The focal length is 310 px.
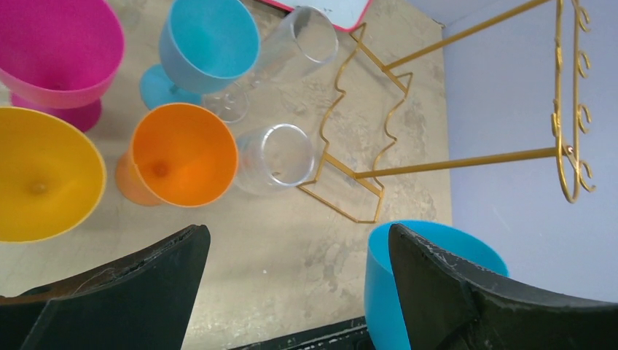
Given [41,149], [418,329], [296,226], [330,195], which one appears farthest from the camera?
[330,195]

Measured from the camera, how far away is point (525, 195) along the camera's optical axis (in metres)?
0.682

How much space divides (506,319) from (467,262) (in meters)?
0.039

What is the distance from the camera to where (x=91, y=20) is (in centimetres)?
23.9

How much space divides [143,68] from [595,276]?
2.727 ft

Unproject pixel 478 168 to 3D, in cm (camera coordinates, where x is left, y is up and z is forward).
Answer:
(-40.6, 2.4, 76.8)

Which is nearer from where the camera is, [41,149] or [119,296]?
[119,296]

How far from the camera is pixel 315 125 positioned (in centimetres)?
54.4

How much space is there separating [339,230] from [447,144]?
0.429 meters

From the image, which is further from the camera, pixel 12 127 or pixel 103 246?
pixel 103 246

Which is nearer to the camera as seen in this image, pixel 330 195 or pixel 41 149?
pixel 41 149

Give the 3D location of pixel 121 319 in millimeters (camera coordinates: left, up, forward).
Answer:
(50, -36, 80)

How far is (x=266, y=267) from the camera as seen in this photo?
1.512 ft

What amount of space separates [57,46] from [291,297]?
41.1 cm

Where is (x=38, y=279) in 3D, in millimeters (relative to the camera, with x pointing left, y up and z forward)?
(273, -101, 308)

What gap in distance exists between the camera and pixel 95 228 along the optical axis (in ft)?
1.115

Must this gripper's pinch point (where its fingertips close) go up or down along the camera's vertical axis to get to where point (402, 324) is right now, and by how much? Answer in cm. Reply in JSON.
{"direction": "down", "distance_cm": 5.9}

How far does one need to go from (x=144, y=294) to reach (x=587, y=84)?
820 millimetres

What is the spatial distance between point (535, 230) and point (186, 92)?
2.376 feet

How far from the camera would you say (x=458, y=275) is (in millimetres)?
83

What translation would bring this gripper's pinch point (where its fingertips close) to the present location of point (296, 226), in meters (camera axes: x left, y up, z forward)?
(0.020, -0.052, 0.351)

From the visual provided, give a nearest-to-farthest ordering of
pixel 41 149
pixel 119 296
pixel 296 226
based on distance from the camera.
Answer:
pixel 119 296
pixel 41 149
pixel 296 226

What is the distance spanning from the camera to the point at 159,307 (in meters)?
0.100

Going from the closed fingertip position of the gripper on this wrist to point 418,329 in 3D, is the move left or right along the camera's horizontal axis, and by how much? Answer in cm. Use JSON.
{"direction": "right", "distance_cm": 4.4}

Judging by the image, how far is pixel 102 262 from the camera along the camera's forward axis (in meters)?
0.340

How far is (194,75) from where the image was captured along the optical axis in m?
0.269

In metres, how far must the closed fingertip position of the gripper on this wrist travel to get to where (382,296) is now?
0.079
